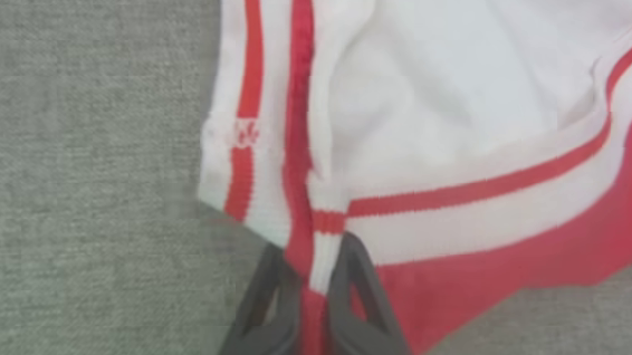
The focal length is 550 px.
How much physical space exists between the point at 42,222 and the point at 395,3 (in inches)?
3.72

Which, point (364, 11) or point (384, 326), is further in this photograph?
point (364, 11)

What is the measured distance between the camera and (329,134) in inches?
4.80

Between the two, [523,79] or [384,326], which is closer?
[384,326]

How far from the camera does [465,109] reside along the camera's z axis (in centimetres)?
12.9

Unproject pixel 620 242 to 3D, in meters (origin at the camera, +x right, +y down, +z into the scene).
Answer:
(0.082, 0.017, 0.142)

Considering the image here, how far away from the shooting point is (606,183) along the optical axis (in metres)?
0.136

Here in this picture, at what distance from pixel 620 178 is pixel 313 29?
8.9 centimetres

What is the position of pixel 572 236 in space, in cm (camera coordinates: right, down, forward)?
(6.5, 1.5, 13.5)

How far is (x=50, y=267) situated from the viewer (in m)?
0.120

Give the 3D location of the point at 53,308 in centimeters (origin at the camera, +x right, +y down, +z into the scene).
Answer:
(-5.6, 2.8, 11.8)

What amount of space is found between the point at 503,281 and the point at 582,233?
0.025m

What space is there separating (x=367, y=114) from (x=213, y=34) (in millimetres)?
45

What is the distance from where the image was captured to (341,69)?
0.421 feet

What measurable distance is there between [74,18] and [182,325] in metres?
0.078

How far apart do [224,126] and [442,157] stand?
0.050m

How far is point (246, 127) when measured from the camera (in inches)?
4.80

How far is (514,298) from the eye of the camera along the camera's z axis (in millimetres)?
136

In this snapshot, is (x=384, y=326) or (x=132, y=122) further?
(x=132, y=122)

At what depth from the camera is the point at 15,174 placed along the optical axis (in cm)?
12.4

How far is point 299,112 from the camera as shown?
0.126 metres
